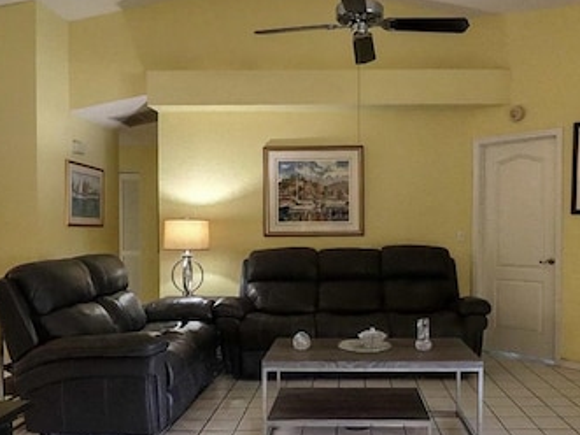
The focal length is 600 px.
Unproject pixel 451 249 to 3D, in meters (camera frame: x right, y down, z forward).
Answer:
(1.56, 0.32, 5.64)

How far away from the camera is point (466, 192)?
5613mm

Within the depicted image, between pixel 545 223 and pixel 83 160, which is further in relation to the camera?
pixel 83 160

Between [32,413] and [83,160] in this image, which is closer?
[32,413]

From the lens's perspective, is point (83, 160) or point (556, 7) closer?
point (556, 7)

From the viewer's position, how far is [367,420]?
3.04m

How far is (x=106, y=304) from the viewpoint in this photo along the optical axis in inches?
170

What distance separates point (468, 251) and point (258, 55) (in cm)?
271

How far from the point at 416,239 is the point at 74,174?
3.38 meters

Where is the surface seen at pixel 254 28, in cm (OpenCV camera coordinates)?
(-31, -173, 578)

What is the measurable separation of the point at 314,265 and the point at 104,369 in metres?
2.33

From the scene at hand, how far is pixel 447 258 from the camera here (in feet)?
17.1

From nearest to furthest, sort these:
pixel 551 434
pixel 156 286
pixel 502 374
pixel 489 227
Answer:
1. pixel 551 434
2. pixel 502 374
3. pixel 489 227
4. pixel 156 286

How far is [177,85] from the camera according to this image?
564cm

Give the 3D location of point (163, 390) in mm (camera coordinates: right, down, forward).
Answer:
(-723, 1003, 3459)

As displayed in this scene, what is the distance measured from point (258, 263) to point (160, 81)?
1881 mm

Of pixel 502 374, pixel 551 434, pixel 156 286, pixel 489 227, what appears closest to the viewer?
pixel 551 434

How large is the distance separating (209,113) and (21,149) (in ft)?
5.46

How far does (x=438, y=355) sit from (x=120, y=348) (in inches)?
69.9

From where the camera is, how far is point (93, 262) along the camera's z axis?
4.50 meters

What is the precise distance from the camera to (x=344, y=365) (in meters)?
3.14

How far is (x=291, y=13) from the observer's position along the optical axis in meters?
5.77

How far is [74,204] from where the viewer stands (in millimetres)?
6057
